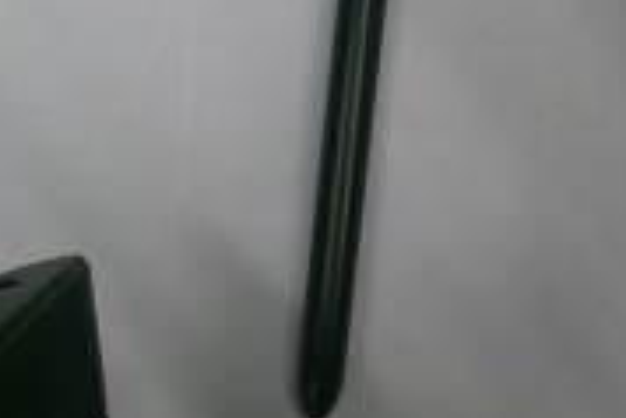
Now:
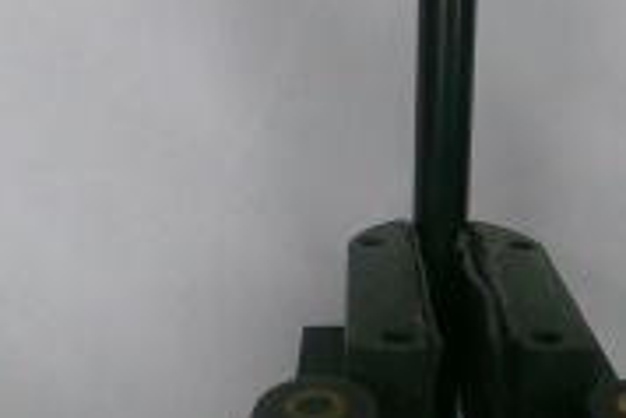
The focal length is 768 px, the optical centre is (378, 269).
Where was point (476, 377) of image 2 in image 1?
on the gripper
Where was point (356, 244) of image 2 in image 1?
on the gripper
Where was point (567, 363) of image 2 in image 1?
on the gripper
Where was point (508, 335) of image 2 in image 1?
on the gripper
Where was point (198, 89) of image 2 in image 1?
out of view
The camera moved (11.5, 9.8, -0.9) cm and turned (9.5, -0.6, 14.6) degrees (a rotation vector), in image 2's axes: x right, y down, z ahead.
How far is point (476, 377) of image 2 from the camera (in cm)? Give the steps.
Same point in image 1: it moves with the camera, so can't triangulate
Depth by eye ≈ 8.3 cm
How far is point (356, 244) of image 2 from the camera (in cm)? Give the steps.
Same point in image 1: it moves with the camera, so can't triangulate
Depth by eye ≈ 9.3 cm
